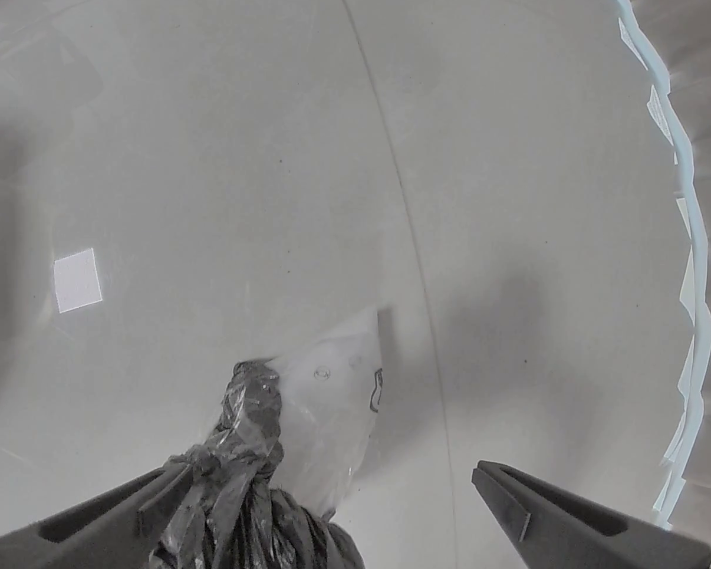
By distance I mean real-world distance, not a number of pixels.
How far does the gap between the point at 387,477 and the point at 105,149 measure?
0.324 meters

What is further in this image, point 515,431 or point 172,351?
point 515,431

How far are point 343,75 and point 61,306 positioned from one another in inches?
10.40

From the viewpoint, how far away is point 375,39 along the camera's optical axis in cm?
22.5

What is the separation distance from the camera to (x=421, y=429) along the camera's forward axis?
0.747 feet

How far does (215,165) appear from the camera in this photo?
0.186 metres

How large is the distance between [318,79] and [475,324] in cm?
22.7

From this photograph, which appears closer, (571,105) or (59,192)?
(59,192)

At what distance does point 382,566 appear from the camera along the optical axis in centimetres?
21.7

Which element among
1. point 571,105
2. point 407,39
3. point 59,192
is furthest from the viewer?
point 571,105

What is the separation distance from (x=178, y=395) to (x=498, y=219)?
28.5cm

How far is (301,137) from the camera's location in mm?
204

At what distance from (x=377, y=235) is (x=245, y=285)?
0.321 feet

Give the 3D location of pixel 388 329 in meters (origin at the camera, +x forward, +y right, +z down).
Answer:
(0.220, 0.024, 0.032)

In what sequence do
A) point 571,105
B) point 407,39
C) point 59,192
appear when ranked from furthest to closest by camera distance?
point 571,105
point 407,39
point 59,192

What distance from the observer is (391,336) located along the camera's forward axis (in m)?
0.221

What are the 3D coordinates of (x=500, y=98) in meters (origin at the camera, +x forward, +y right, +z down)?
(0.263, 0.142, -0.182)

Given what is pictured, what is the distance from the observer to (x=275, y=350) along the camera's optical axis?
0.642 ft

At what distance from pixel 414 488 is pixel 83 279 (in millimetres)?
301

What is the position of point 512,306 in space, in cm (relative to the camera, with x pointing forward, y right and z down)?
(25.7, 13.9, 1.7)

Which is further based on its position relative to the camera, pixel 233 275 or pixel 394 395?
pixel 394 395

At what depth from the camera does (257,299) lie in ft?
0.633

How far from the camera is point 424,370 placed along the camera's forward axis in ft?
0.751
